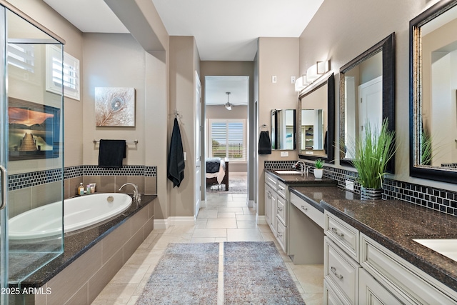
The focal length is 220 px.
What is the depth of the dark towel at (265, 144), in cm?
346.3
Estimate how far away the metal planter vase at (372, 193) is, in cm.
160.7
